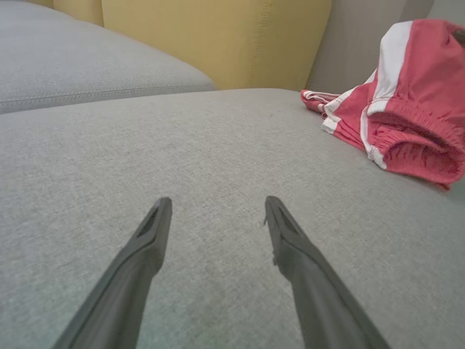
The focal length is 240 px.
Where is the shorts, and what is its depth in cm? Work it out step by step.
Position in the image: (415, 111)
Edge pixels: (370, 159), (459, 26)
Size in pixels = sqrt((459 - 370)^2 + (159 - 26)^2) = 160 px
True size ≈ 16.3 cm
Depth = focal length * true size / size in pixels = 240 * 16.3 / 160 = 24.4 cm
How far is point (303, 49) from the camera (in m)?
0.69
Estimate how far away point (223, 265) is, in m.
0.13
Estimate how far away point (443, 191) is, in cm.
26.4
